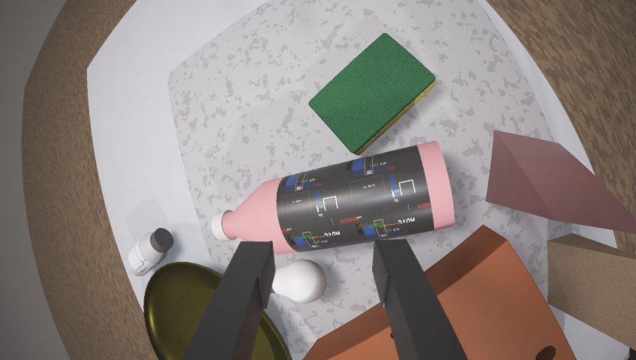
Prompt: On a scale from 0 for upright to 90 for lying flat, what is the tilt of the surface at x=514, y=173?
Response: 0°.

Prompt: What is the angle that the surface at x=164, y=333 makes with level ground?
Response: 30°.

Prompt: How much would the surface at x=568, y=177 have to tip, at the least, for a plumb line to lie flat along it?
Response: 26°.

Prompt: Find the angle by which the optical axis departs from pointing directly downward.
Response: 20°.

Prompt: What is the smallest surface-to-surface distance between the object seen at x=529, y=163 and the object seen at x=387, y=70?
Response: 6.7 cm.

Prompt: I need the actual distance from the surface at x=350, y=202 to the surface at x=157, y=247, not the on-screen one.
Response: 26.0 cm.

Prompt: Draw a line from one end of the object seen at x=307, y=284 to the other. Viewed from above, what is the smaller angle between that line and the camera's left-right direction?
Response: 7°.

